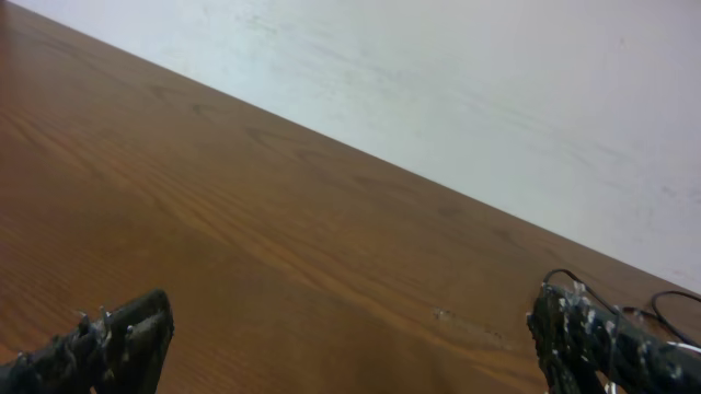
Input: The wooden side board seen at (310, 251): still ahead of the fingertips after they advance 36 centimetres in the direction they face? True or false?
Output: False
Input: am i left of the wooden side board seen at (310, 251)
True or false?
Output: False
